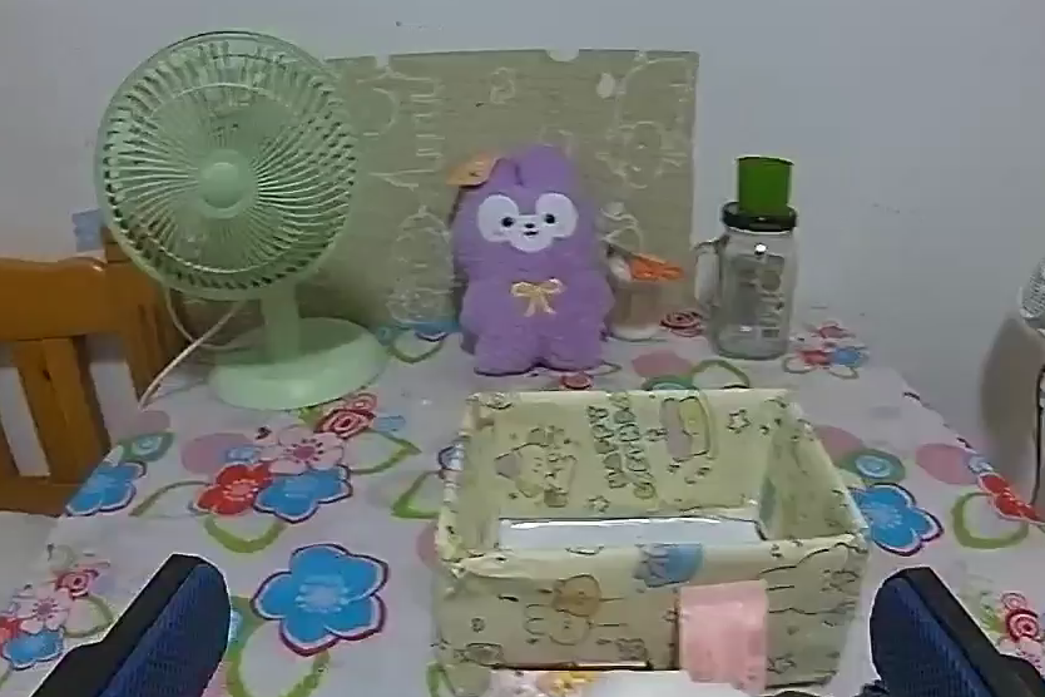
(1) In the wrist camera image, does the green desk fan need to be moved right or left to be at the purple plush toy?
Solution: right
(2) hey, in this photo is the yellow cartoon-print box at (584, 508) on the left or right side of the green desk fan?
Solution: right
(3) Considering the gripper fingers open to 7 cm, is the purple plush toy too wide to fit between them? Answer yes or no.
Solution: yes
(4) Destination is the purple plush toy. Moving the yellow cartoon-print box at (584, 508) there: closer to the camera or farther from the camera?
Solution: farther
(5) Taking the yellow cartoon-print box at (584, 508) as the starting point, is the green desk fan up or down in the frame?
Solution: up
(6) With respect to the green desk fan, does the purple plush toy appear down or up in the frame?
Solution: down
